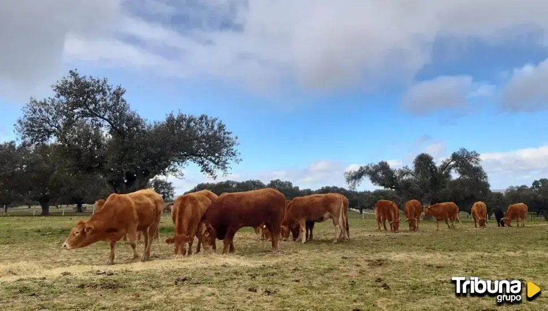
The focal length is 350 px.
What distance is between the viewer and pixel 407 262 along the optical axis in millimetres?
9109

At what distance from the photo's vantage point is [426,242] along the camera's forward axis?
14.1 m

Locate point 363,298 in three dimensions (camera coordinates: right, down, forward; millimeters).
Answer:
(1486, 2368, 5758)

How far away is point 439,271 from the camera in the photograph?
7898mm

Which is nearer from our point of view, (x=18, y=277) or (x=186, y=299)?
(x=186, y=299)

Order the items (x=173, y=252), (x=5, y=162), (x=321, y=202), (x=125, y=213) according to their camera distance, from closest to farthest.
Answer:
(x=125, y=213) → (x=173, y=252) → (x=321, y=202) → (x=5, y=162)

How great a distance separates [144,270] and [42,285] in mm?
2202

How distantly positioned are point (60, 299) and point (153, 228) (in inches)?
239

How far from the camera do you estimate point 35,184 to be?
174 feet

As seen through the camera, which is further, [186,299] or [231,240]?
[231,240]

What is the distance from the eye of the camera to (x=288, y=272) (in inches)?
314

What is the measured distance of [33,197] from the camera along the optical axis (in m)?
53.7

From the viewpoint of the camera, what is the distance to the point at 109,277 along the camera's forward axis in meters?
7.38

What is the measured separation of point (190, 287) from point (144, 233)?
207 inches

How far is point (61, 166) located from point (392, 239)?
2246 centimetres

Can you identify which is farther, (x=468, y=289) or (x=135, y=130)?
(x=135, y=130)

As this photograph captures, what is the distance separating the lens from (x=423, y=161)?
148 feet

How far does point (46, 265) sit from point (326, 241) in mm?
10716

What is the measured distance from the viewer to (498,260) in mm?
9281

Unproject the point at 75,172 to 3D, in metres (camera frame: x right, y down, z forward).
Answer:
(-14.17, 1.19, 24.83)

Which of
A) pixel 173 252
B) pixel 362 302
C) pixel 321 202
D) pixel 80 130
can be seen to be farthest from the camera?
pixel 80 130

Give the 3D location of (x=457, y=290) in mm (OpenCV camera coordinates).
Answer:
(3231, 2384, 6113)

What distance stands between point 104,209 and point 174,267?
3.11 m
